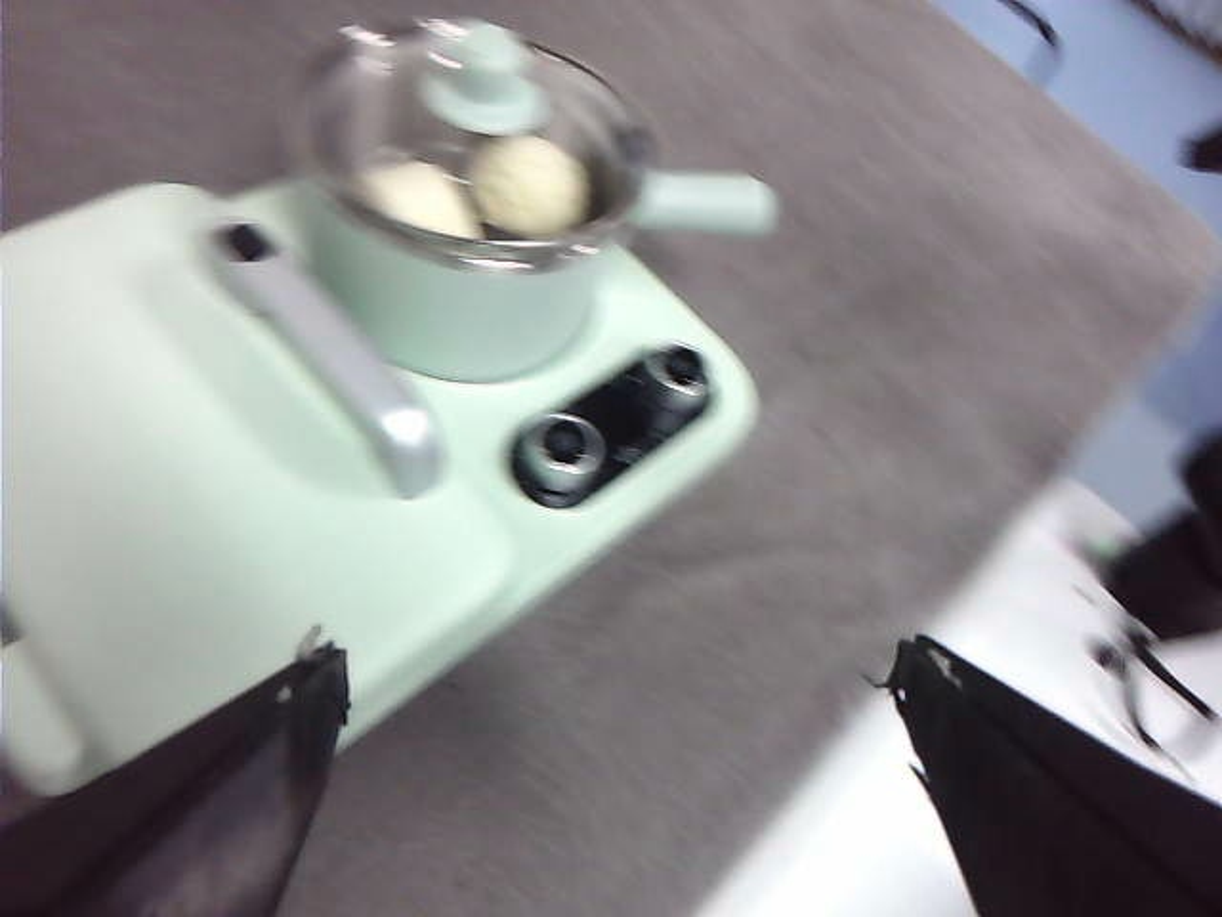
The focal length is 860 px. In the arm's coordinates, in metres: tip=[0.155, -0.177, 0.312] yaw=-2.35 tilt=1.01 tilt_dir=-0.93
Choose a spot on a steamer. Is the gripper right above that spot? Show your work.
Steamer: pixel (461, 308)
Going straight down, the gripper lands: below the picture
Error right in the picture ≈ -0.035 m
Error up in the picture ≈ 0.228 m
Picture right, in the arm's axes = (cos(yaw), sin(yaw)) = (cos(-2.35), sin(-2.35)) = (-0.703, -0.711)
Picture up, in the arm's axes = (-sin(yaw), cos(yaw)) = (0.711, -0.703)
Move = error right × picture right + error up × picture up = -0.035 × (-0.703, -0.711) + 0.228 × (0.711, -0.703) = (0.187, -0.135) m
New position = tip + move = (0.155, -0.177) + (0.187, -0.135) = (0.342, -0.312) m
Distance to move = √(0.187² + (-0.135)²) = 0.231 m
Lined up (within 0.02 m)? 0.231 ≥ 0.02, so no
